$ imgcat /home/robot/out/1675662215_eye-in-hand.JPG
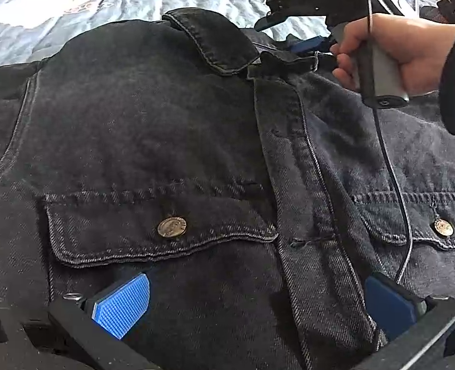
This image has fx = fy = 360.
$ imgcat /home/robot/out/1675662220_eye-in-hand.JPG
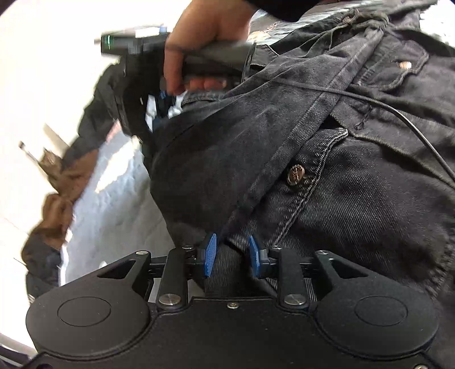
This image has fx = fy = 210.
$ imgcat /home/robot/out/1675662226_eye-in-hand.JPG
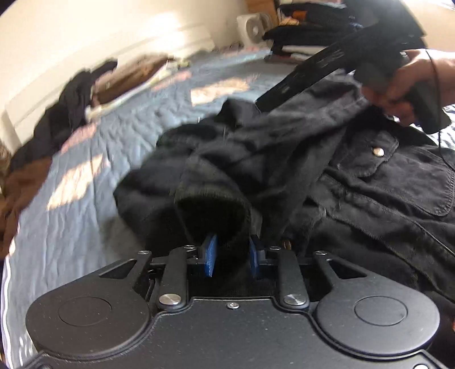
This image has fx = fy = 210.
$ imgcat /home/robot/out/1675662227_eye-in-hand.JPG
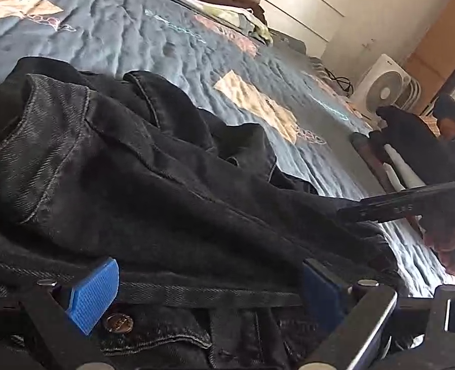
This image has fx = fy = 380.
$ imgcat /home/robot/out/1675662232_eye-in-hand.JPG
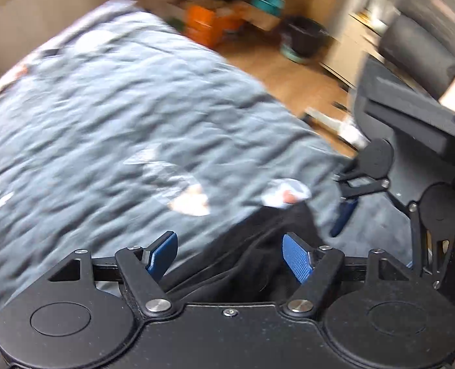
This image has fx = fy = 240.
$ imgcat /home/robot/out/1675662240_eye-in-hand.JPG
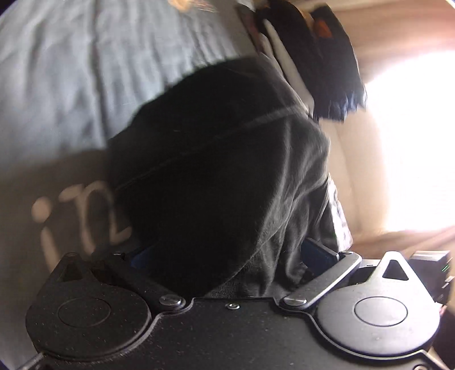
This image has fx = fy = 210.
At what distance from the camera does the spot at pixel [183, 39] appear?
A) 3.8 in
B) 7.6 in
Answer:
B) 7.6 in
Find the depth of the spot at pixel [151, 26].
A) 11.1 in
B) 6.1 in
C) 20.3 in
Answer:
B) 6.1 in
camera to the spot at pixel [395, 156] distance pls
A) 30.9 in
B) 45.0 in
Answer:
B) 45.0 in
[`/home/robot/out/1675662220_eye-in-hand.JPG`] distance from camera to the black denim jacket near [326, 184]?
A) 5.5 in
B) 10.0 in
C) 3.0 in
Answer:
A) 5.5 in
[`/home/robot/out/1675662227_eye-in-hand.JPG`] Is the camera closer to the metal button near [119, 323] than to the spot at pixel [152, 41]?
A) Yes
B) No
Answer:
A) Yes
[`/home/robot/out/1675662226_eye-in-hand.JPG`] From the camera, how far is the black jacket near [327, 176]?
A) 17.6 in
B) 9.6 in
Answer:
B) 9.6 in
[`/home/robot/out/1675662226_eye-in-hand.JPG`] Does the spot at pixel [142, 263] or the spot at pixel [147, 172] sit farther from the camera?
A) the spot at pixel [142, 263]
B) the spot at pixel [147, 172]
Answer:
B) the spot at pixel [147, 172]
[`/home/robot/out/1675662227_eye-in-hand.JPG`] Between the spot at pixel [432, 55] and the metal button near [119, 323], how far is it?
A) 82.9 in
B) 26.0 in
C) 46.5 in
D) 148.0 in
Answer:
A) 82.9 in
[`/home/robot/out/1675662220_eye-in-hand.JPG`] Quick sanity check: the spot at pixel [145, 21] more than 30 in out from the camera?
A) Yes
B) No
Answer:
A) Yes
